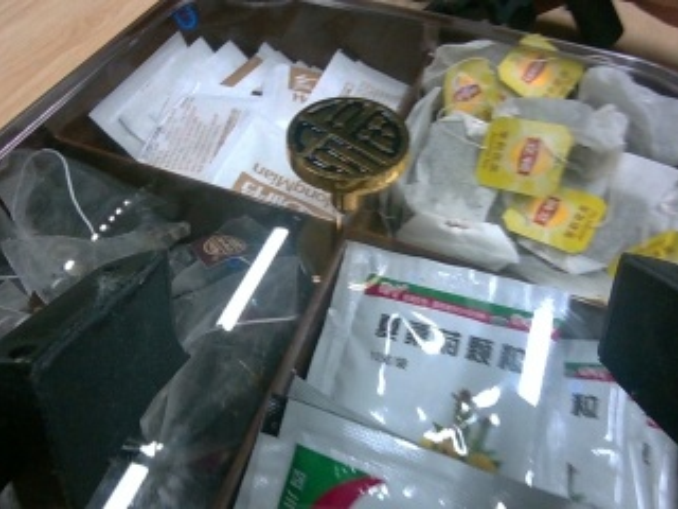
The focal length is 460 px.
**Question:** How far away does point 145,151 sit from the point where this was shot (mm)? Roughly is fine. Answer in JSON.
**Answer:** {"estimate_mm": 199}

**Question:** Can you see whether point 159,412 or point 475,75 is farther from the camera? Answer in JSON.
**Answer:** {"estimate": "point 475,75"}

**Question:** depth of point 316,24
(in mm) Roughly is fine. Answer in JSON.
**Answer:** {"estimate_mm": 237}

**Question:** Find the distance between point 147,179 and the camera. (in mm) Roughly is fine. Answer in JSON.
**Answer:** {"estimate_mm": 169}

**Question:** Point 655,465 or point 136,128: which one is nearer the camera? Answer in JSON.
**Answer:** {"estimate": "point 655,465"}

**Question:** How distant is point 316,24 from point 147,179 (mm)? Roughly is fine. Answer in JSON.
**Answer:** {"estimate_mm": 128}

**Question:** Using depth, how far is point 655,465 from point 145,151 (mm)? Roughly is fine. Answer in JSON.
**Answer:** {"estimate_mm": 215}

